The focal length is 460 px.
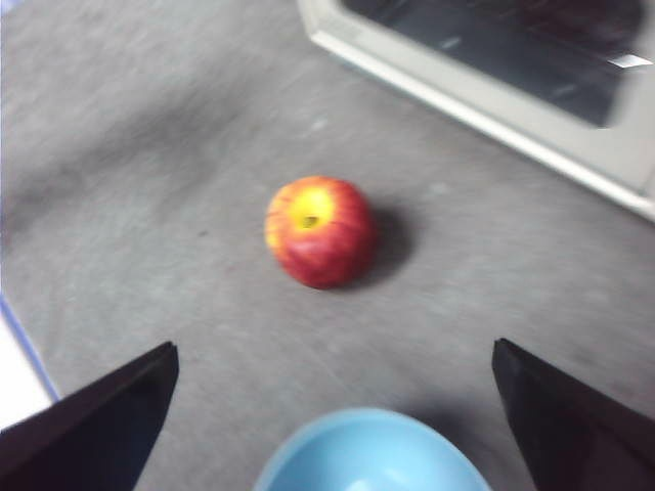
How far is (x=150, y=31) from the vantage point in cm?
52.1

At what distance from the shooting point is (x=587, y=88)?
0.253m

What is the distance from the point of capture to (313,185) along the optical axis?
0.955 ft

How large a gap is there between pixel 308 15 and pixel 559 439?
15.05 inches

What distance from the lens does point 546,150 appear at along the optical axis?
0.307 m

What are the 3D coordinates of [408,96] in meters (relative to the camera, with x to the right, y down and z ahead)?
(0.063, -0.126, 0.396)

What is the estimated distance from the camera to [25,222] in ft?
1.379

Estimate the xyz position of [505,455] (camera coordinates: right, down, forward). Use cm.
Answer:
(9.3, 11.7, 25.6)

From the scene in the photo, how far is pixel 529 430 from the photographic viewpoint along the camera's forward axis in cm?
10.3

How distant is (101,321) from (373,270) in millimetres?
210

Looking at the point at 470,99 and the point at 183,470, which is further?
the point at 470,99

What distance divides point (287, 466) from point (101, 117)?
0.396m

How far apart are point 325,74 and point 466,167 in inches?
6.59

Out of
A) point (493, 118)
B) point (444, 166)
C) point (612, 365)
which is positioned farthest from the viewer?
point (444, 166)

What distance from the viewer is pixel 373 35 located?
35.4cm

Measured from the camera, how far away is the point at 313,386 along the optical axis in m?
0.296

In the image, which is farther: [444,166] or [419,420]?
[444,166]
